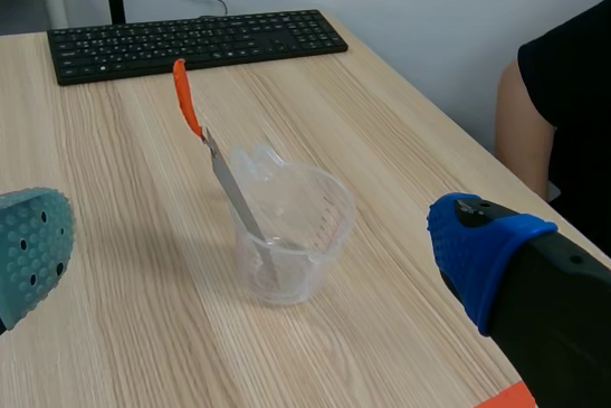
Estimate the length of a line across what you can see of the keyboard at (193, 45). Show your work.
Real size ≈ 41.2 cm
Endpoints: (51, 58), (337, 32)
Apparent size = sqrt((337 - 51)^2 + (58 - 32)^2) = 287 px
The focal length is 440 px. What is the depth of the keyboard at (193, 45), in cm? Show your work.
Distance from the camera = focal length * real size / apparent size = 440 * 41.2 / 287 = 63.2 cm
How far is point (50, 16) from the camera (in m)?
0.91
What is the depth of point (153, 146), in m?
0.48
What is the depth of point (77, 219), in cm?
39.8
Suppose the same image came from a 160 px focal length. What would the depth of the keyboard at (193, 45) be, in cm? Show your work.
Distance from the camera = focal length * real size / apparent size = 160 * 41.2 / 287 = 23.0 cm
